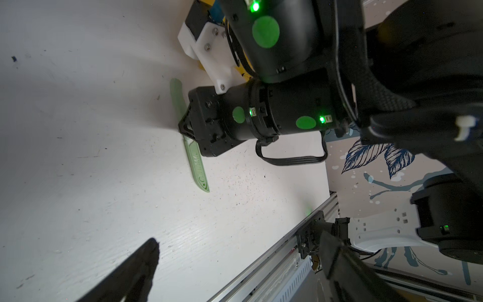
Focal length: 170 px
My fingers vs the knife at (198, 167): how far apart, left to right? Use centimeters.
About 6.6 cm to the left.
